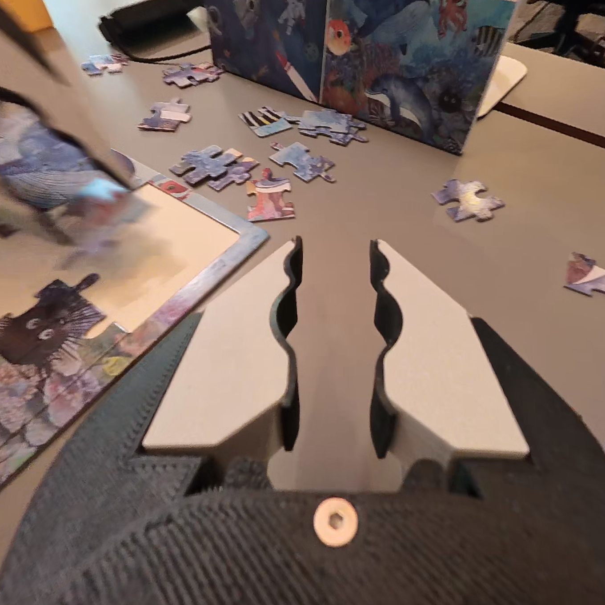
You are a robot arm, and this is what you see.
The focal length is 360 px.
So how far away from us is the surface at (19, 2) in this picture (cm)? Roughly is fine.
45 centimeters
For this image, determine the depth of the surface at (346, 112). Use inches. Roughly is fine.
13 inches
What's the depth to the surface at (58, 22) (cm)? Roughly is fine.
49 centimeters
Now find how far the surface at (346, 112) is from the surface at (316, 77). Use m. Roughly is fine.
0.04 meters
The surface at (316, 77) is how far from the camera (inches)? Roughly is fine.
13 inches
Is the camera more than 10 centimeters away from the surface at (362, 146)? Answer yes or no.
yes
